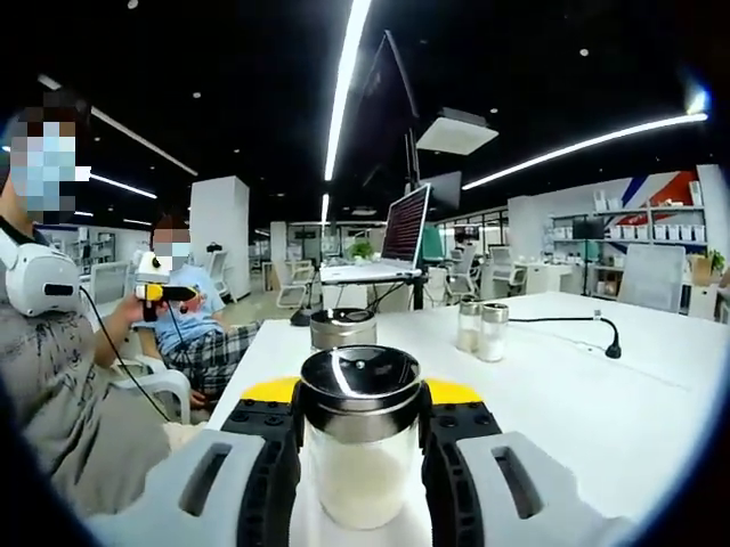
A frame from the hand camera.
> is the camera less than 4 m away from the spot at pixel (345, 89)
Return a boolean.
true
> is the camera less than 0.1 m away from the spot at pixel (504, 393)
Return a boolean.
false
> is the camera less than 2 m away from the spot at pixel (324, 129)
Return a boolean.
false
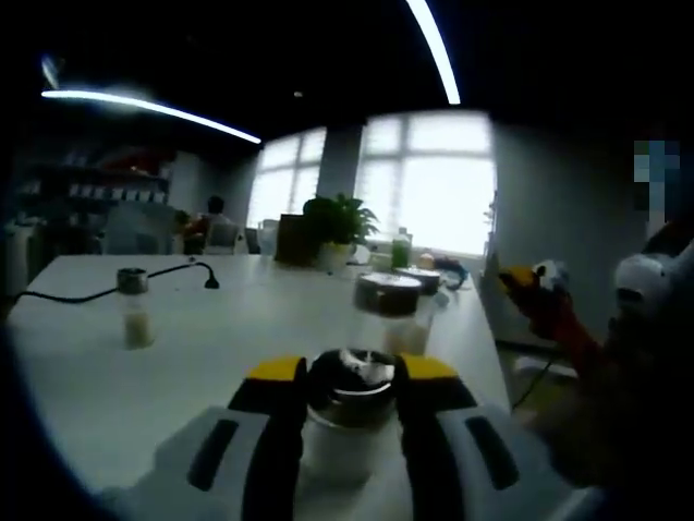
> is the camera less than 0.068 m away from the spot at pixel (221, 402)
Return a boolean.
false
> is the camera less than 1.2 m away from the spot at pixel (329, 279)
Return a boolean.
true
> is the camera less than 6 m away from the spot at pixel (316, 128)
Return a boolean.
true
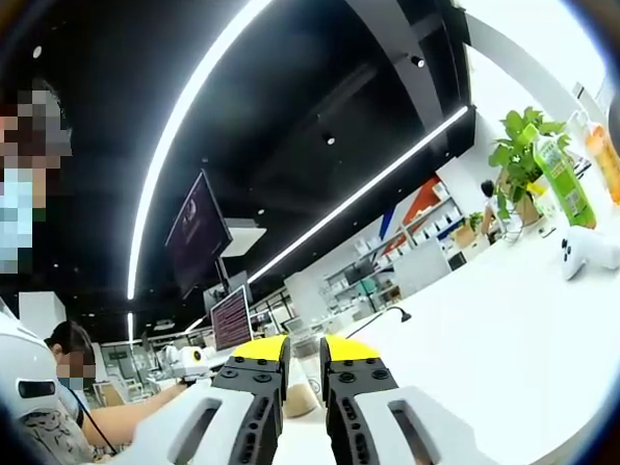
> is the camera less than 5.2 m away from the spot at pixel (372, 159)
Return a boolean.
true
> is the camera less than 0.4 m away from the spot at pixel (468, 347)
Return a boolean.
true
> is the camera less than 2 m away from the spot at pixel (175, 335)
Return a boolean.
false
